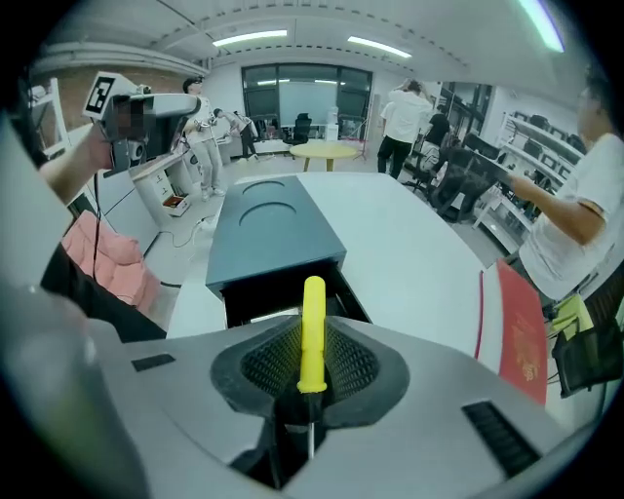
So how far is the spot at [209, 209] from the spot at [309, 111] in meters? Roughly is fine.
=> 3.8
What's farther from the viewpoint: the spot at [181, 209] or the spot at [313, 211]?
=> spot at [181, 209]
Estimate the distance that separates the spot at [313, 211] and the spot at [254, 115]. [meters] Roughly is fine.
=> 4.9
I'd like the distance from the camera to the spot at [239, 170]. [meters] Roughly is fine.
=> 2.9
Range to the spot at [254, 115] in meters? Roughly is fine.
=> 3.2
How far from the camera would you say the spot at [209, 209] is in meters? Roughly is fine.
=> 1.8
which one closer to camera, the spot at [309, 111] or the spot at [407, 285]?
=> spot at [407, 285]
